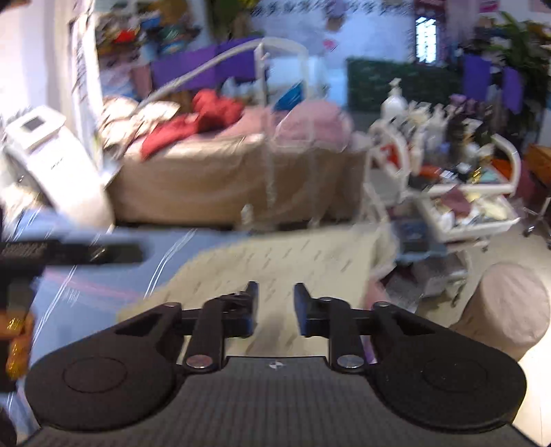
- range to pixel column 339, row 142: 119.2 cm
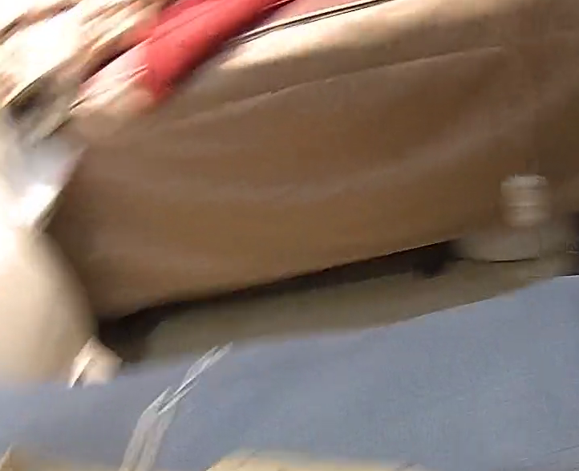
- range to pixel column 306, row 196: 114.1 cm
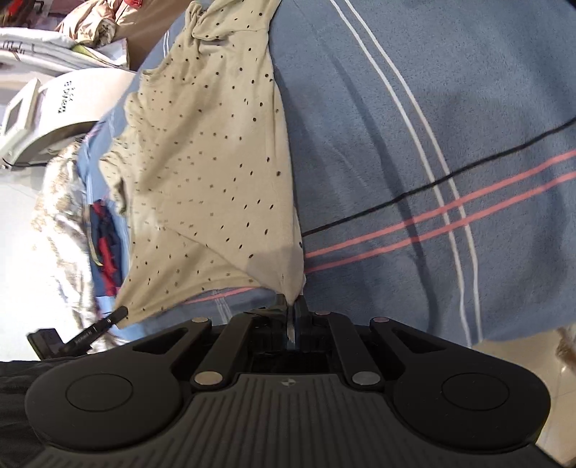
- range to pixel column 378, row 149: 19.0 cm
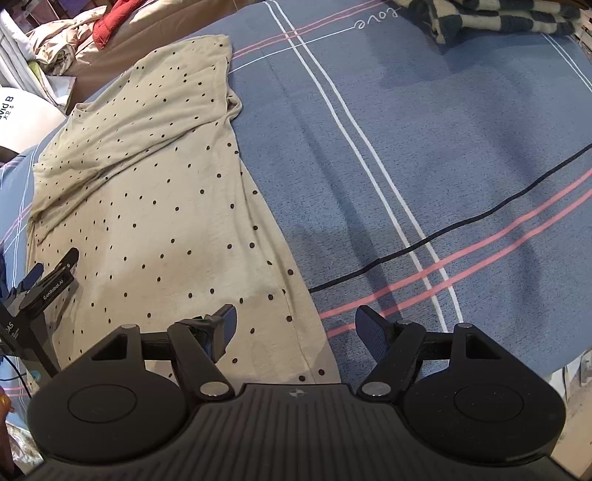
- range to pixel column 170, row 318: 21.5 cm
